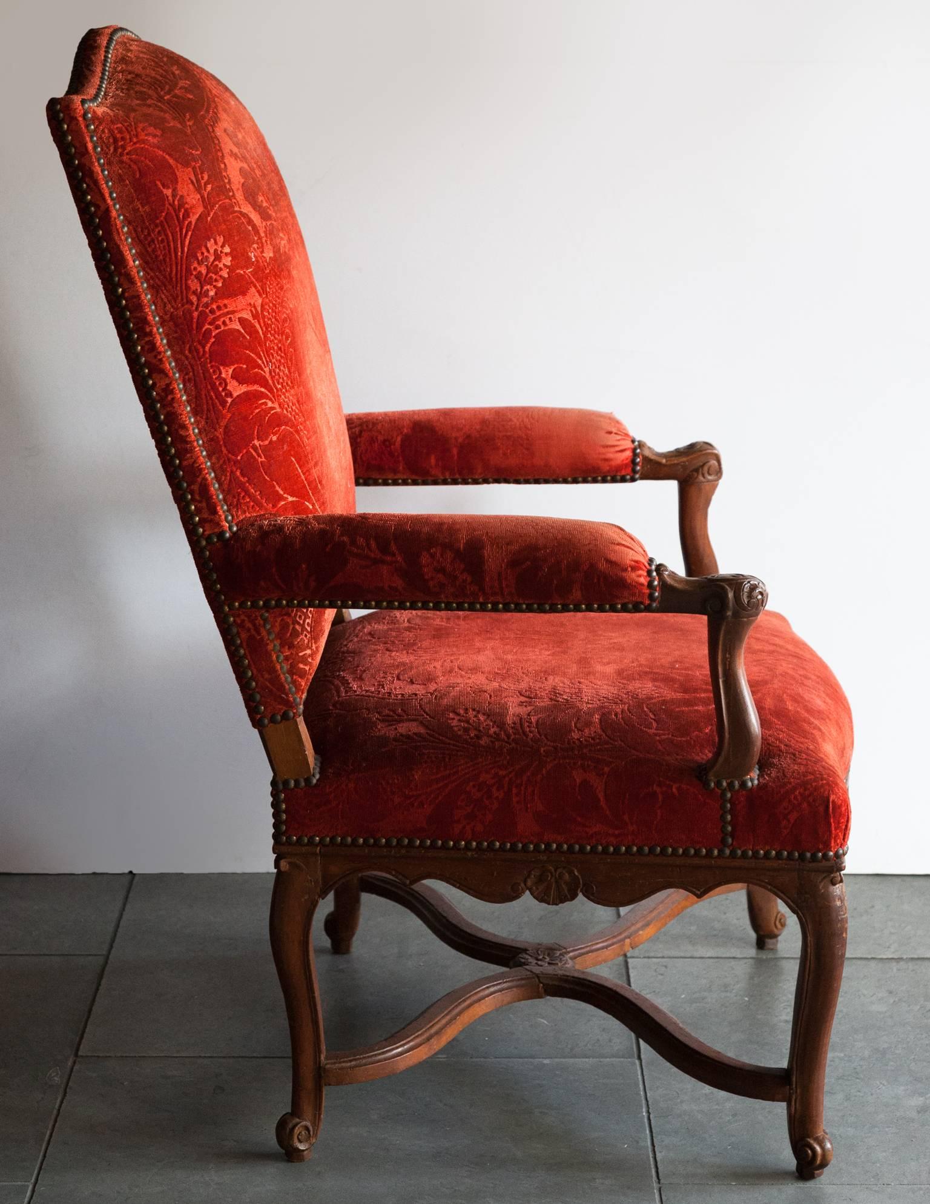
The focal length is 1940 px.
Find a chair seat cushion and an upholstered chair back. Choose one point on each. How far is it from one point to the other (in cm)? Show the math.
Chair seat cushion: at (563, 737), depth ≈ 190.1 cm
Upholstered chair back: at (212, 317), depth ≈ 184.5 cm
Gap across the image ≈ 52.5 cm
Depth gap = 190.1 − 184.5 = 5.6 cm
Total distance = √(gap across the image² + depth gap²) = √(52.5² + 5.6²) = 52.8 cm
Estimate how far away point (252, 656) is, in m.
1.891
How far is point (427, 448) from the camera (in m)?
2.253
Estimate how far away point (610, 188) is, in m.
2.451
